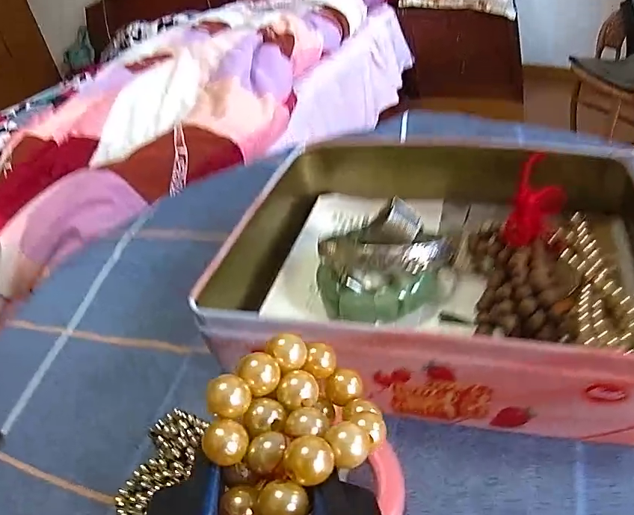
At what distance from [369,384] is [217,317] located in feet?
0.208

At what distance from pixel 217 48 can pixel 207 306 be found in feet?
2.847

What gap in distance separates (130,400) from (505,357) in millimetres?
172

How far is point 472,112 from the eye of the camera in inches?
71.53

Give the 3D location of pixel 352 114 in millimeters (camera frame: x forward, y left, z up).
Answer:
(1272, -108, 410)

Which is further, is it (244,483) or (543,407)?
(543,407)

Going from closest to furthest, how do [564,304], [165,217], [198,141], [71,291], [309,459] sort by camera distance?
[309,459] → [564,304] → [71,291] → [165,217] → [198,141]

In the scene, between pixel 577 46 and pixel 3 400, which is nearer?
pixel 3 400

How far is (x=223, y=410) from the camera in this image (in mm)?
100

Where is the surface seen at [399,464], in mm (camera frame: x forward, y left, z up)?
(153, -32, -74)

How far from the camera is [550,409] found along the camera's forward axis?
5.53 inches

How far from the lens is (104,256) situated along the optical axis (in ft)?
0.981

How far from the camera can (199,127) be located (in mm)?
684

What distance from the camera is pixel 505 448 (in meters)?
0.150

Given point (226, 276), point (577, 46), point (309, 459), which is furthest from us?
point (577, 46)

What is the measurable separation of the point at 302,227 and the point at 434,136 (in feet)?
0.449

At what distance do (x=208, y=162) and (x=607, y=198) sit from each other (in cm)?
54.9

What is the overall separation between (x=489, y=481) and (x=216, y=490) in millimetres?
105

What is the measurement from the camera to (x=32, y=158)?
0.751 meters

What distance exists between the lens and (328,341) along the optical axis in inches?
6.26

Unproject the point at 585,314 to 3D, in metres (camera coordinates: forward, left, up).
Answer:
(0.177, -0.120, -0.020)

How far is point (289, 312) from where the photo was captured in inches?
8.91

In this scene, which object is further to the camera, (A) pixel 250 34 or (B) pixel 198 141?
(A) pixel 250 34
